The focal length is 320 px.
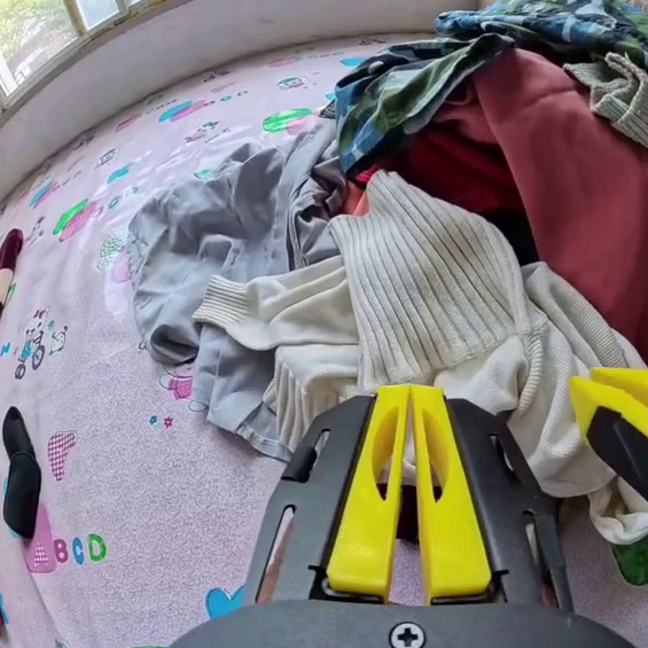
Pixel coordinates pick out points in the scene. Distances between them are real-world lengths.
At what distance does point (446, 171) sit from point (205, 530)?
52.2cm

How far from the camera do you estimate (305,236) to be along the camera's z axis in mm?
399

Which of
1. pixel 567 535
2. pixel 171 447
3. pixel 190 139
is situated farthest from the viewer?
pixel 190 139

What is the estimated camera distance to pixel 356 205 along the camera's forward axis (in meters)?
0.452

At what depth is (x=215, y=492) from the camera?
1.289 ft

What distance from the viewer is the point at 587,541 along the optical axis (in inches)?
10.12

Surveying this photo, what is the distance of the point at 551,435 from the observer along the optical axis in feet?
0.671

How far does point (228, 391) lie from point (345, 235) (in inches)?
10.33

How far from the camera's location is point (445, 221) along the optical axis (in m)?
0.294

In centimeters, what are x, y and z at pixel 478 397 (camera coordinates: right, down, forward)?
(12.5, 5.7, 23.7)

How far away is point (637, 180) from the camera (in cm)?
17.9

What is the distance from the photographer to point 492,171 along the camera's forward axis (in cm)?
27.5

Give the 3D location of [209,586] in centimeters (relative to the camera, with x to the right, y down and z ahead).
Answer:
(-16.8, 31.6, 31.5)

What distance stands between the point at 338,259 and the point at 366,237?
4.0 cm

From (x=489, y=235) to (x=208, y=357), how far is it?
400mm

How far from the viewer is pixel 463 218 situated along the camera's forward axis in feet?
0.939

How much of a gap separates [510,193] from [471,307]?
125 mm

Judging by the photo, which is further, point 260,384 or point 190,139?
point 190,139

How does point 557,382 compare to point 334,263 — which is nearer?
point 557,382

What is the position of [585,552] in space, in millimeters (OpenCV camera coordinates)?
(332, 288, 251)

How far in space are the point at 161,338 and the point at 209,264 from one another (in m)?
0.162

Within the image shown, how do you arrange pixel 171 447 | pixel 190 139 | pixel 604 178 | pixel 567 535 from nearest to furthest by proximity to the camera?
pixel 604 178 → pixel 567 535 → pixel 171 447 → pixel 190 139

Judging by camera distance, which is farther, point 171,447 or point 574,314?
point 171,447
